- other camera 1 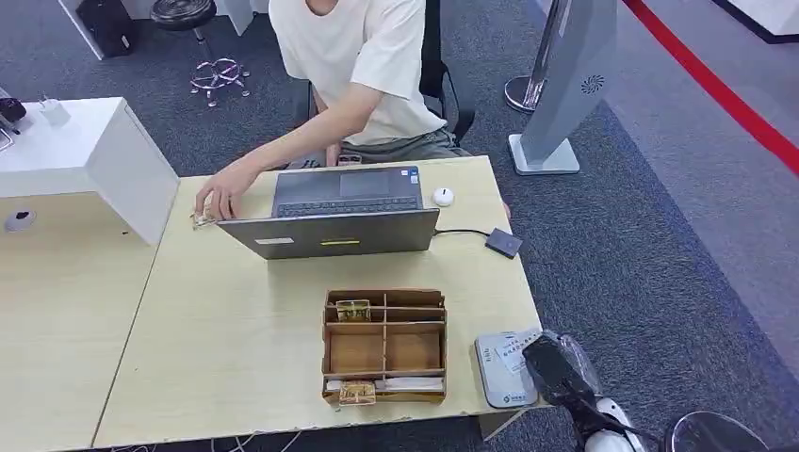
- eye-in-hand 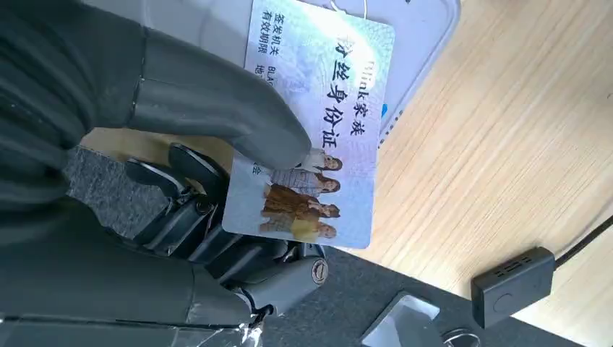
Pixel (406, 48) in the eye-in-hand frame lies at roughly 0.187 meters from the camera.
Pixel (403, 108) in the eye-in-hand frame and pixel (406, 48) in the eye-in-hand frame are 0.037 meters apart.
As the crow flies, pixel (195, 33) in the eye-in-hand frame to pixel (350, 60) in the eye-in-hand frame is 0.078 meters.
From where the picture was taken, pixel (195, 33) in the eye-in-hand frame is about 0.154 meters away.
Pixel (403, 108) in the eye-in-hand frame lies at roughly 0.206 meters from the camera.
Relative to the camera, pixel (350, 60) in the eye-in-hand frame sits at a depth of 0.148 meters.
